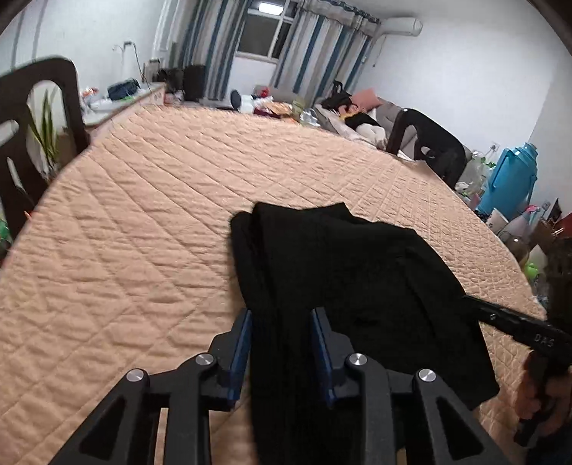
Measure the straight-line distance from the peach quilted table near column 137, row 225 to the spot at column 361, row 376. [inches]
6.9

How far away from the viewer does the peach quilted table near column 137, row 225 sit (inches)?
6.1

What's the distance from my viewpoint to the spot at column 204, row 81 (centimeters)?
307.2

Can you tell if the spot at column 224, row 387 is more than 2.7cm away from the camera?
yes

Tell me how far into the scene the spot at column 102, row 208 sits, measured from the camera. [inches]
6.1

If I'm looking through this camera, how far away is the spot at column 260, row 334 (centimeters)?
11.9

